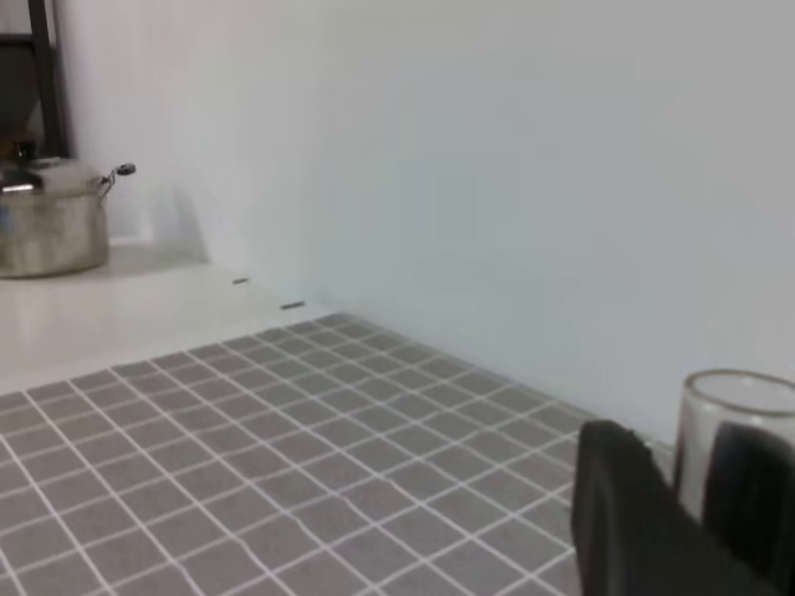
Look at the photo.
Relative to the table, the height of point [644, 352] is 68 millimetres.
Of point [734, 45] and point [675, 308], point [734, 45] is higher.
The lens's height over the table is 273 millimetres.
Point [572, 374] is 28 millimetres above the table.
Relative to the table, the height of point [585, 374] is 32 millimetres.
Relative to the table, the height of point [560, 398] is 0 millimetres.
